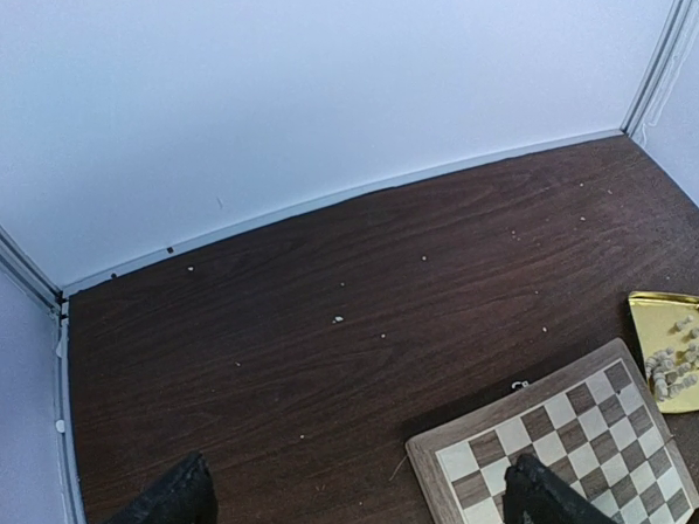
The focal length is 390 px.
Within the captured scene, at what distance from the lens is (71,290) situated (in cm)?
50.1

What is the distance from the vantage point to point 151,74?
353 millimetres

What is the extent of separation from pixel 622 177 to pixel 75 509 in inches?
39.29

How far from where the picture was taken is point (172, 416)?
1.262ft

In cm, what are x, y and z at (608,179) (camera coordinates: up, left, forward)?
(15.5, -47.1, 60.3)

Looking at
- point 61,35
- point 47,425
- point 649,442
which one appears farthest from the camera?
point 47,425

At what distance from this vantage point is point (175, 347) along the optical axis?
43.5 cm

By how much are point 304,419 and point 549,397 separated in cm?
25.9

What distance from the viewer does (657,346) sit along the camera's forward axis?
40.8cm

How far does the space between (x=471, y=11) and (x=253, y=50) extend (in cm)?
28.2

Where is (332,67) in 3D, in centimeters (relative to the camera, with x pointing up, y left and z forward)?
(23.3, 2.1, 43.4)

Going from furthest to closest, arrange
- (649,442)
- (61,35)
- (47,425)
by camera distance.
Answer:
(47,425)
(649,442)
(61,35)

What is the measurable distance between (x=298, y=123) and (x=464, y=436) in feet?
1.343

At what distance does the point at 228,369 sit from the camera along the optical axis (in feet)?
1.375

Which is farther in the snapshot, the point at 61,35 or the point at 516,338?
the point at 516,338

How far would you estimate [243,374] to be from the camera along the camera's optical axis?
0.415 metres

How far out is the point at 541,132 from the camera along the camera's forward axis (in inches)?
25.69

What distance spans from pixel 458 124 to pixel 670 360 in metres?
0.456

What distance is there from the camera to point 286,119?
46.8 cm

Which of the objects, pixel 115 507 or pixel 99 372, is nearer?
pixel 115 507

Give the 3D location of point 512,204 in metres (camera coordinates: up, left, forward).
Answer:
(0.089, -0.247, 0.561)

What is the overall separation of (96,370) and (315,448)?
29.4cm

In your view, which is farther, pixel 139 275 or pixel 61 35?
pixel 139 275
